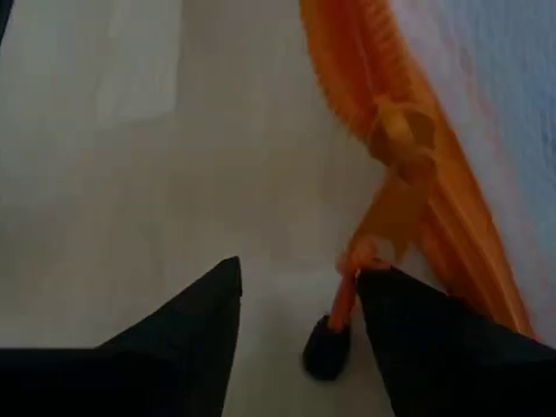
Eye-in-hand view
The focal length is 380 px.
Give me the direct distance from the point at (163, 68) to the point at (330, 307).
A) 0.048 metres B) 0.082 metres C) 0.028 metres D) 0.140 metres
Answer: D
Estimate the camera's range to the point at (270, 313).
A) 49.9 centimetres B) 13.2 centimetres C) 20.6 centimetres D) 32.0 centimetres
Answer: B
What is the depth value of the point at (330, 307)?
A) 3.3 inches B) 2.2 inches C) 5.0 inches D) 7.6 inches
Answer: C
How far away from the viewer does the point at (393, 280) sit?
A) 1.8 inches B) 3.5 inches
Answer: B
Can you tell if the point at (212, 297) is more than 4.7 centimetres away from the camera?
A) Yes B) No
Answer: A
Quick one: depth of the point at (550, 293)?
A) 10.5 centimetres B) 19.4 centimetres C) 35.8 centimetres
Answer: A
